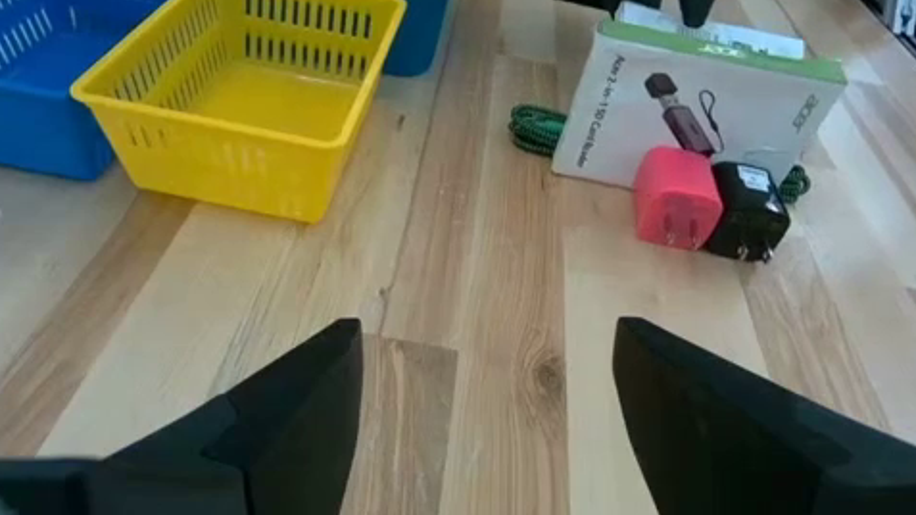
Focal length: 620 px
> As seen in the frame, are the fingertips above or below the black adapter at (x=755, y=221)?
Below.
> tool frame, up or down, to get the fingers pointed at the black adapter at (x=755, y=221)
Down.
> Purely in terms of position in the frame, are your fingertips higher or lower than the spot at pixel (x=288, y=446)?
Higher.
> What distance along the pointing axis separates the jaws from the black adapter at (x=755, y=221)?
18.2 centimetres.
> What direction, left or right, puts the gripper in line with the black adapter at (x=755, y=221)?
Right.
